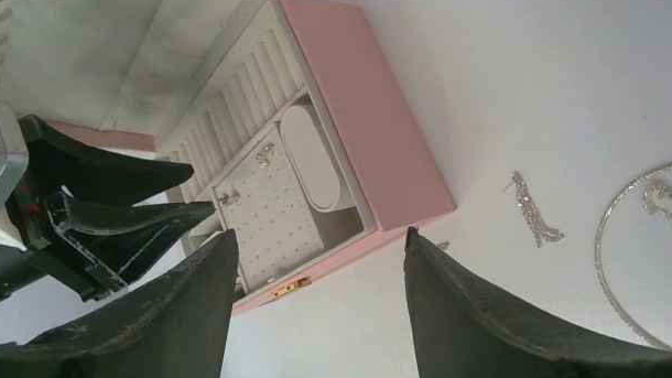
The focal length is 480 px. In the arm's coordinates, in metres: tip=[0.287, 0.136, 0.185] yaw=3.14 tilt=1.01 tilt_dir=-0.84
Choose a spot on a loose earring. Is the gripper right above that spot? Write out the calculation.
Loose earring: pixel (528, 211)
Going straight down, the gripper lands at: (552, 171)
Offset right in the picture ≈ -0.012 m
Offset up in the picture ≈ -0.026 m
Picture right, in the arm's axes = (cos(yaw), sin(yaw)) = (cos(3.14), sin(3.14)) = (-1.000, 0.002)
Picture up, in the arm's axes = (-sin(yaw), cos(yaw)) = (-0.002, -1.000)
Move = offset right × picture right + offset up × picture up = -0.012 × (-1.000, 0.002) + (-0.026) × (-0.002, -1.000) = (0.012, 0.026) m
Goal = tip + move = (0.287, 0.136) + (0.012, 0.026) = (0.299, 0.162) m
Distance to move = √(0.012² + 0.026²) = 0.029 m
Lined up (within 0.02 m)? 0.029 ≥ 0.02, so no
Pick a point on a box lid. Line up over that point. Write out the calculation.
Box lid: pixel (64, 21)
Going straight down, the gripper lands at: (552, 171)
Offset right in the picture ≈ -0.254 m
Offset up in the picture ≈ 0.089 m
Picture right, in the arm's axes = (cos(yaw), sin(yaw)) = (cos(3.14), sin(3.14)) = (-1.000, 0.002)
Picture up, in the arm's axes = (-sin(yaw), cos(yaw)) = (-0.002, -1.000)
Move = offset right × picture right + offset up × picture up = -0.254 × (-1.000, 0.002) + 0.089 × (-0.002, -1.000) = (0.254, -0.090) m
Goal = tip + move = (0.287, 0.136) + (0.254, -0.090) = (0.541, 0.046) m
Distance to move = √(0.254² + (-0.090)²) = 0.269 m
Lined up to begin with (within 0.02 m)? 0.269 ≥ 0.02, so no
